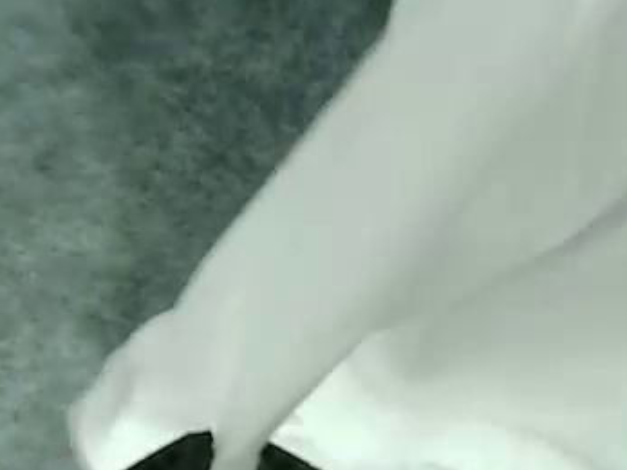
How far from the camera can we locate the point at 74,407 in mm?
186

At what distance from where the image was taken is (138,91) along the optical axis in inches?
6.75

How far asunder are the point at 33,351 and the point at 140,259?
1.39 inches

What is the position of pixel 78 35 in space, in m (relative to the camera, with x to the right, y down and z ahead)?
(-0.048, -0.041, 0.170)

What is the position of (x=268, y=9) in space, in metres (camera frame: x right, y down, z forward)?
(-0.009, -0.044, 0.166)

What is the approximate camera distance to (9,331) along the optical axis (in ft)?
0.609

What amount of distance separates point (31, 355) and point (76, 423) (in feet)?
0.063

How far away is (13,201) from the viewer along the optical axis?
0.179 meters

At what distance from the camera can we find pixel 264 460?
12.6 centimetres

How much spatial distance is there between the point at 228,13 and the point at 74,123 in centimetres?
4.0

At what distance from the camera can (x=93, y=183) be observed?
0.578ft

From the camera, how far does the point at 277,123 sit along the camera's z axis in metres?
0.171

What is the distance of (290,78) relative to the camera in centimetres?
16.8

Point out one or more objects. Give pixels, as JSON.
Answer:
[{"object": "white shirt", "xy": [546, 243]}]
